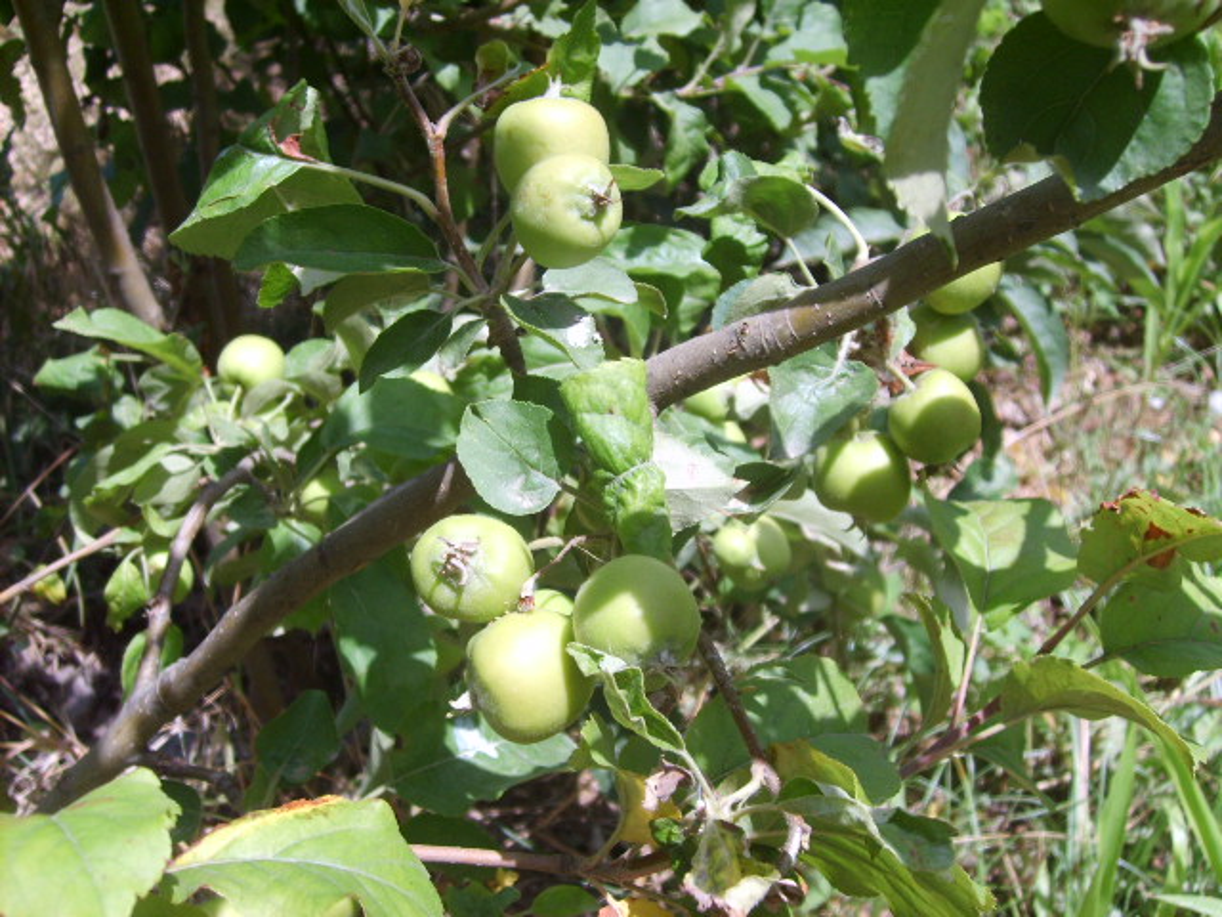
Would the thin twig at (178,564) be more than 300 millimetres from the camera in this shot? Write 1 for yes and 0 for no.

1

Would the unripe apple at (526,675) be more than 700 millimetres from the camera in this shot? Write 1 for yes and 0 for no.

0

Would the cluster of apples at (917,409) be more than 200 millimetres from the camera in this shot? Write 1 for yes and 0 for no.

1

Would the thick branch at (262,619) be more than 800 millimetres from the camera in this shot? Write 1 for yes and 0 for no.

0

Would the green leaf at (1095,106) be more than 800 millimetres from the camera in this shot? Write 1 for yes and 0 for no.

0

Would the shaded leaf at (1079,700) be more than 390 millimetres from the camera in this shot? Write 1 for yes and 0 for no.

1

